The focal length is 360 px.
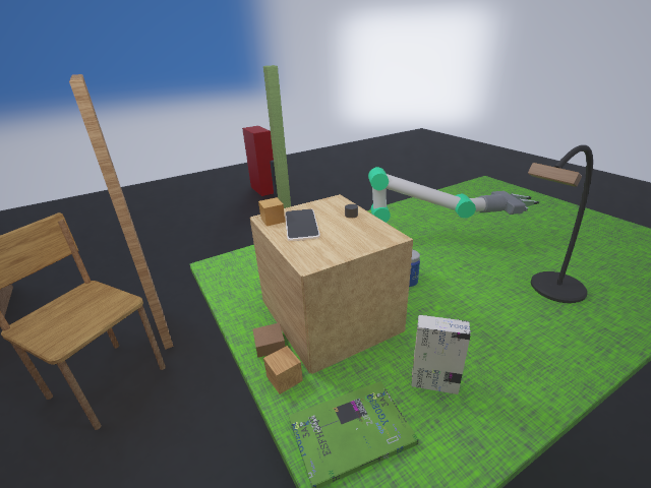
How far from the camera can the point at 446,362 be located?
0.748 m

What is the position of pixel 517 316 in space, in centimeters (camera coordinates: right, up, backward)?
(52.1, -19.8, -98.9)

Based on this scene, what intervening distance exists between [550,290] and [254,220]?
2.838ft

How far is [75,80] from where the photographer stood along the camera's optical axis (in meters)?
1.395

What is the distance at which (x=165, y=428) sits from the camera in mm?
1661

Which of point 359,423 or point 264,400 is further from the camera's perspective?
point 264,400

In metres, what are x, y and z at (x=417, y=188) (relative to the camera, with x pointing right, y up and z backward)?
(0.297, 0.179, -1.176)

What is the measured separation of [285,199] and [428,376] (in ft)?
5.995

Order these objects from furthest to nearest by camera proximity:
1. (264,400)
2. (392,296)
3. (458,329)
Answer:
1. (392,296)
2. (264,400)
3. (458,329)

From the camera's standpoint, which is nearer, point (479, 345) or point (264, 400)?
point (264, 400)

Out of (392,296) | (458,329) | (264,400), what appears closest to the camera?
(458,329)

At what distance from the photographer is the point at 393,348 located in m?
0.908

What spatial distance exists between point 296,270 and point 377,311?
253 millimetres

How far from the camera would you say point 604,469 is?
1.433 m

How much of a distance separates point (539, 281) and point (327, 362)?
70.2 cm

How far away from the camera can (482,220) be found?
1.496m

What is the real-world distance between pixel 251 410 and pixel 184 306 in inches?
38.83

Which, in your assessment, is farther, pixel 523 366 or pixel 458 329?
pixel 523 366

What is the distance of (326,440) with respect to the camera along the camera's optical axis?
0.691 m

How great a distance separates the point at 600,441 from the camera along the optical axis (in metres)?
1.527

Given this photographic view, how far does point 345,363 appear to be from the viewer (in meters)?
0.872

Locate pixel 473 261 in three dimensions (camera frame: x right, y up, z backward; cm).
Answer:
(50.1, -6.0, -123.1)

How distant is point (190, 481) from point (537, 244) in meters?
1.619
